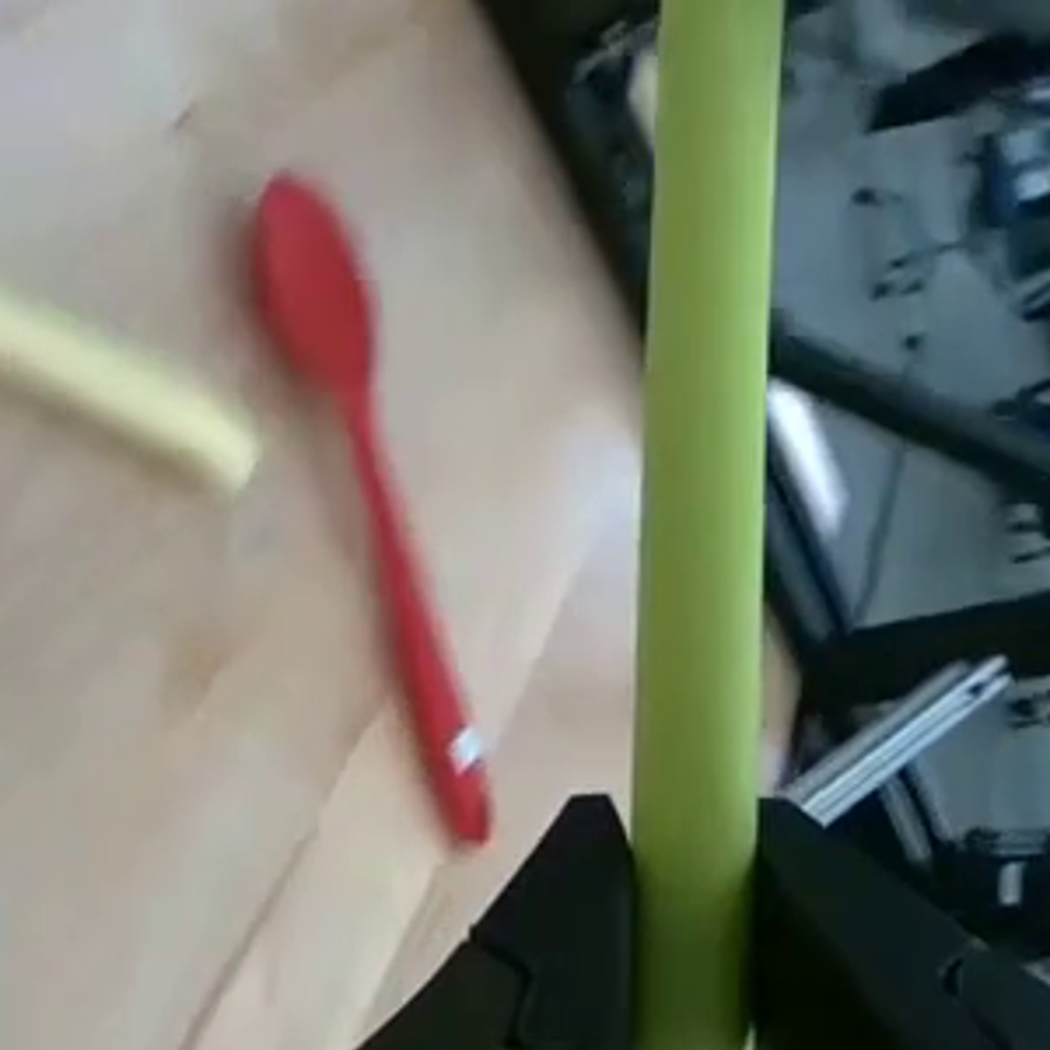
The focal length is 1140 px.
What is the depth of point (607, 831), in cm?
9.7
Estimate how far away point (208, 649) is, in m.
0.274
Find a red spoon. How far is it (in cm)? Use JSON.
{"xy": [309, 281], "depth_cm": 31.3}
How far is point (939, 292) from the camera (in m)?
4.257
